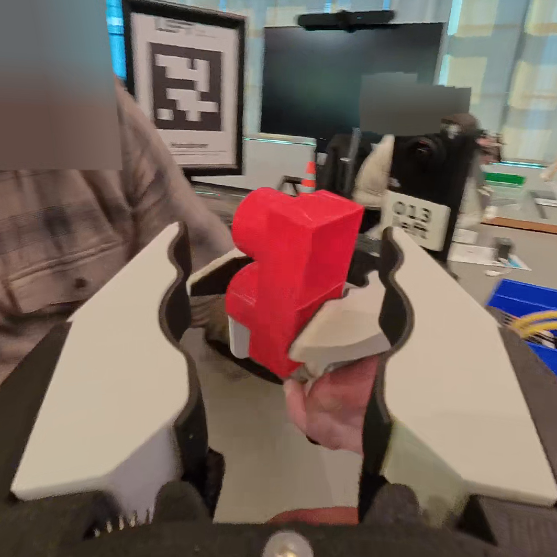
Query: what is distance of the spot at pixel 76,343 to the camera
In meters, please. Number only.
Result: 0.086
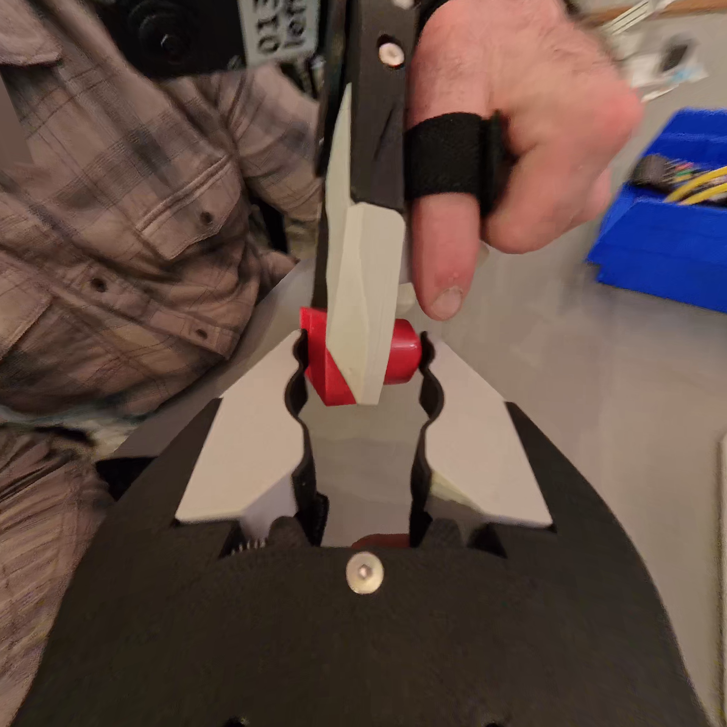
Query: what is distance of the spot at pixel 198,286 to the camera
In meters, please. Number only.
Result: 0.339
